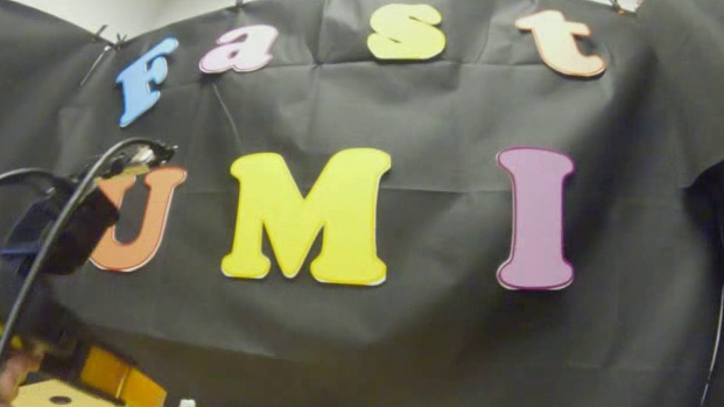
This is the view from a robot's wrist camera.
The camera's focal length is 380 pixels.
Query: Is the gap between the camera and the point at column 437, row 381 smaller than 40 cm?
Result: No.
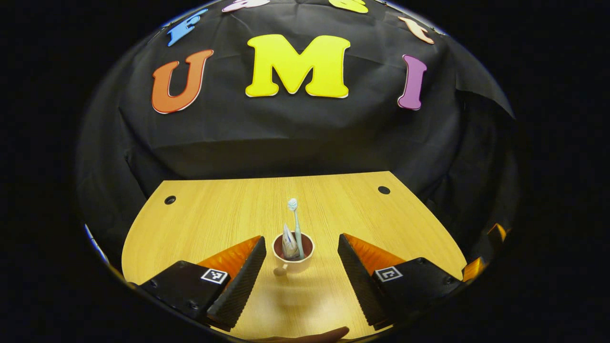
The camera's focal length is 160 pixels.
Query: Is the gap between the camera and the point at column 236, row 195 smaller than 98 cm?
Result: Yes.
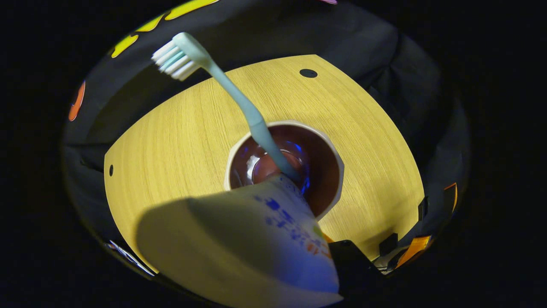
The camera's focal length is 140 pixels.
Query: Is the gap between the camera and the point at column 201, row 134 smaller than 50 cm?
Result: Yes.
